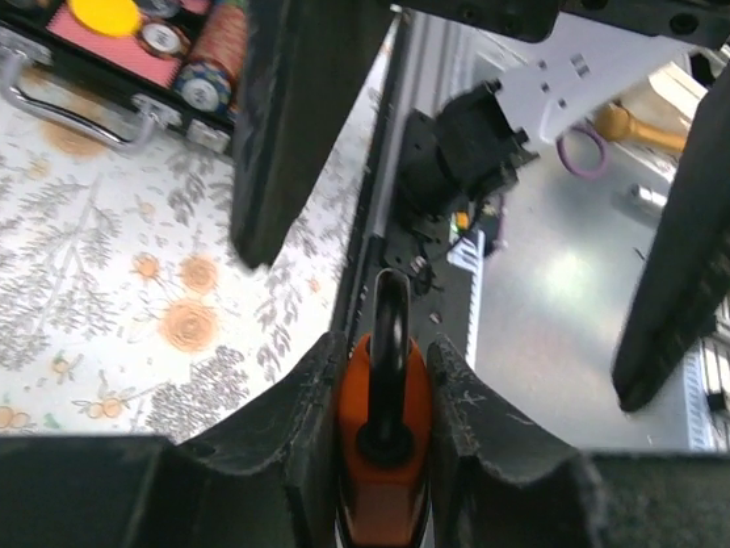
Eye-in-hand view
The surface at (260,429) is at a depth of 8.4cm.
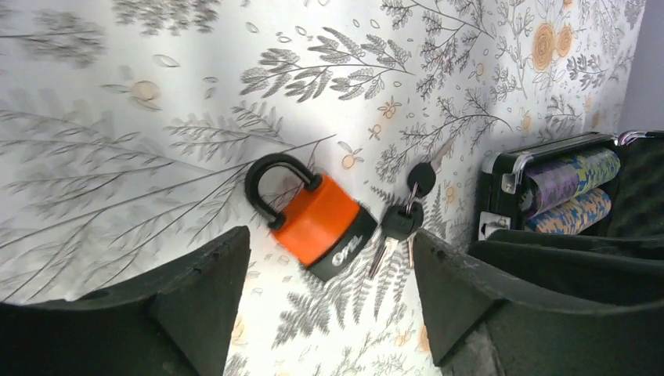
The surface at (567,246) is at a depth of 19.2cm.
